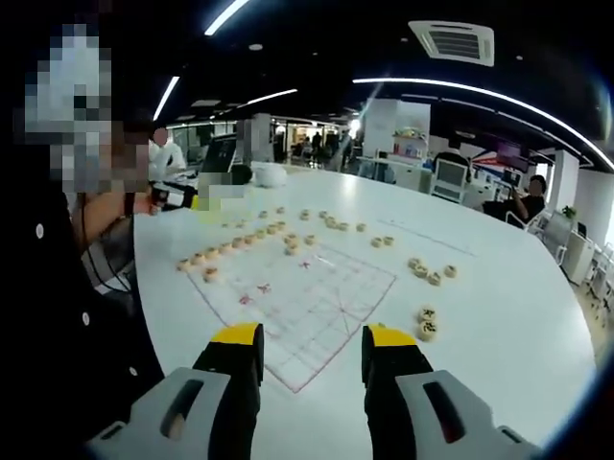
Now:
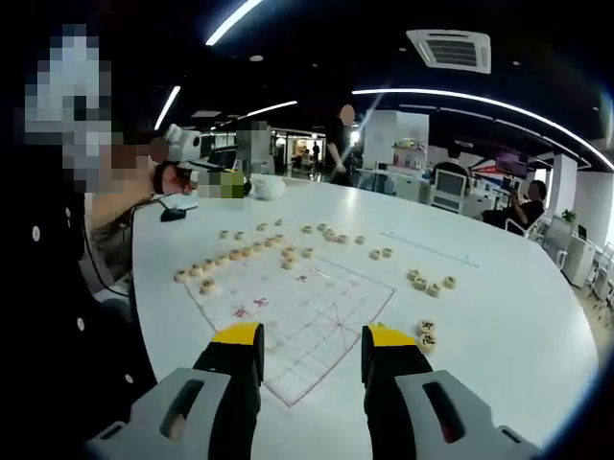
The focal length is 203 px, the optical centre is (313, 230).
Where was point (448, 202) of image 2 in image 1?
[449, 192]
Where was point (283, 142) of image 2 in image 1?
[283, 130]
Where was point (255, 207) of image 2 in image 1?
[256, 194]
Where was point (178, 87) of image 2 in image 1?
[177, 78]
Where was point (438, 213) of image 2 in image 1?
[439, 202]
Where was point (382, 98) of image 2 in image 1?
[382, 87]
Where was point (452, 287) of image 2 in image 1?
[453, 276]
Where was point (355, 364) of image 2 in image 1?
[358, 350]
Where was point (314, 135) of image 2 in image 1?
[314, 123]
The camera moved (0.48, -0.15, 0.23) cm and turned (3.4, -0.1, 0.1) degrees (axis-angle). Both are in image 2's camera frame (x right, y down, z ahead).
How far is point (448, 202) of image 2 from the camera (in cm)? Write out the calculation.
In image 1: (449, 192)
Lens distortion: too large to triangulate
Depth by eye ≈ 220.7 cm
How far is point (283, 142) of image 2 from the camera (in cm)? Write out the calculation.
In image 1: (283, 130)
Lens distortion: too large to triangulate
Depth by eye ≈ 526.5 cm
